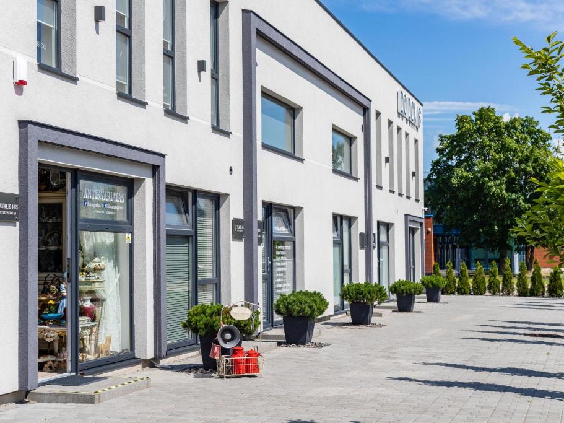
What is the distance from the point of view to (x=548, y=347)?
15.6m

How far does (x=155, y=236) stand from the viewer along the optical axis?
39.7ft

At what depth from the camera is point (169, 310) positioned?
12.9 m

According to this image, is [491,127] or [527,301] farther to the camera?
[491,127]

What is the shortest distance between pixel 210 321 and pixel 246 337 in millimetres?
3485

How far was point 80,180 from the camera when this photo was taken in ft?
34.6

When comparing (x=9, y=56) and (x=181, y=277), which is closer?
(x=9, y=56)

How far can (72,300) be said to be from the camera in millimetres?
10277

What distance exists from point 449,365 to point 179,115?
6320mm

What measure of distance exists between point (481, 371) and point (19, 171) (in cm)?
769

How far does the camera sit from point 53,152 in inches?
384

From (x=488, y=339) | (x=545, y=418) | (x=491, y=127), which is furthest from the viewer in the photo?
(x=491, y=127)

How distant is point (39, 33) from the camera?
385 inches

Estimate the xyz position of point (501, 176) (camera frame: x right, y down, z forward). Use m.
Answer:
(15.18, -2.44, 51.19)

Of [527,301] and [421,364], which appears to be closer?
[421,364]

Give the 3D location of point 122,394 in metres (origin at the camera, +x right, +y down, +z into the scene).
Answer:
(-2.06, 2.36, 9.59)

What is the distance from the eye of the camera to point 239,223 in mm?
15277

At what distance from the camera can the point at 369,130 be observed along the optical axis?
26.0 metres

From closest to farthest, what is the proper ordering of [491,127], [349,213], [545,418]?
[545,418], [349,213], [491,127]

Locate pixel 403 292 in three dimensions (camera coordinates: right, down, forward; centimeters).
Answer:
(402, 269, 2459)

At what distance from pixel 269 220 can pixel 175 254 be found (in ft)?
16.2

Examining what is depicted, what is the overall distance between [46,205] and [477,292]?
30.0 meters

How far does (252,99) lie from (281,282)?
4978mm
